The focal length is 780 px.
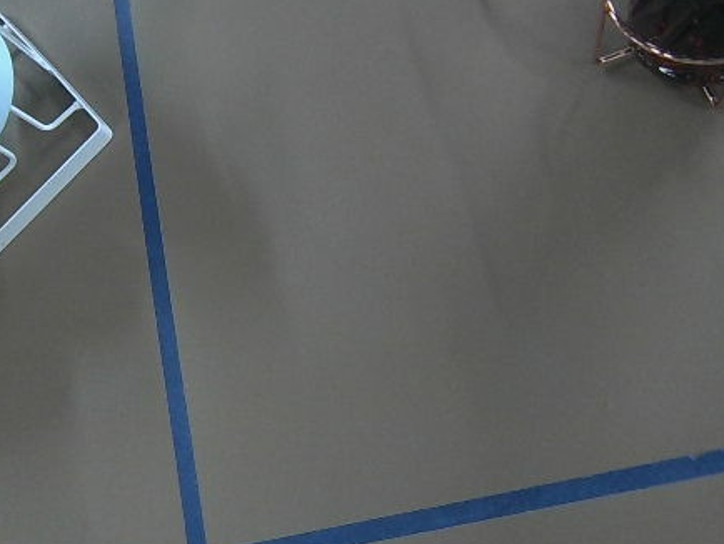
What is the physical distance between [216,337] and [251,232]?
5.8 cm

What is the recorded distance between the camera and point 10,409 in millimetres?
420

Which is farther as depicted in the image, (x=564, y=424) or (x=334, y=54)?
(x=334, y=54)

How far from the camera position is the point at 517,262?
382 millimetres

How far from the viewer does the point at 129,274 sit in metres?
0.423

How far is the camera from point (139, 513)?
0.394 m

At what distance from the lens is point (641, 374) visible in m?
0.361

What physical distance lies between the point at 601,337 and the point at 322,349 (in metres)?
0.133

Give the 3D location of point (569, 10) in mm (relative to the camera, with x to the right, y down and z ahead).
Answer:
(108, -136, 402)

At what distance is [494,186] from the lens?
1.284ft

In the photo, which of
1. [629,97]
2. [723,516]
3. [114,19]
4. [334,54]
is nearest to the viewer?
[723,516]

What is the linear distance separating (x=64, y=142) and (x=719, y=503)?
386 mm

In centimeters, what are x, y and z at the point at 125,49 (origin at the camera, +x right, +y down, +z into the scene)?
(-14.1, -13.3, 45.3)

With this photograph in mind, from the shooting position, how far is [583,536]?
1.155 feet

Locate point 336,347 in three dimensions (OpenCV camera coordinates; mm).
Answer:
(-13, 38, 391)

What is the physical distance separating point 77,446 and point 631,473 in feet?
0.902

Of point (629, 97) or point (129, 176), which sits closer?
point (629, 97)

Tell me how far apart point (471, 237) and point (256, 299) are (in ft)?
0.378

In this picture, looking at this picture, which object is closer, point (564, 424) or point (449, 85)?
point (564, 424)

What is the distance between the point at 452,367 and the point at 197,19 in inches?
9.82

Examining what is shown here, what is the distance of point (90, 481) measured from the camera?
0.403 metres

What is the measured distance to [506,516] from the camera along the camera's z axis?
1.181ft

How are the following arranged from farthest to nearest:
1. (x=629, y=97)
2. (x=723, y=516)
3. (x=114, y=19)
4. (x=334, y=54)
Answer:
(x=114, y=19), (x=334, y=54), (x=629, y=97), (x=723, y=516)
